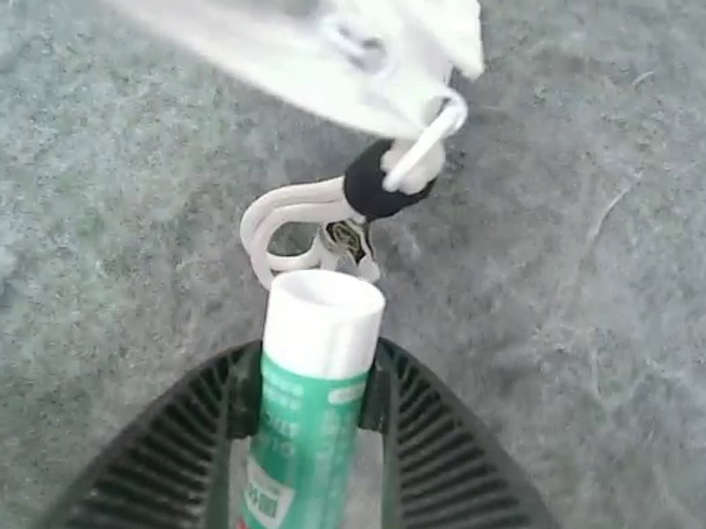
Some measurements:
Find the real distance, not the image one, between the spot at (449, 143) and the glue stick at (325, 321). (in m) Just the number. 0.174
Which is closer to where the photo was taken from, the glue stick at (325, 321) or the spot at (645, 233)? glue stick at (325, 321)
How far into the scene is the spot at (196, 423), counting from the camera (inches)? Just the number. 4.1
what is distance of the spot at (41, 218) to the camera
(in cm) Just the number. 24.8
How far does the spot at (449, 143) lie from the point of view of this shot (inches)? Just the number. 10.5
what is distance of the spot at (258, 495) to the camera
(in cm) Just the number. 12.4
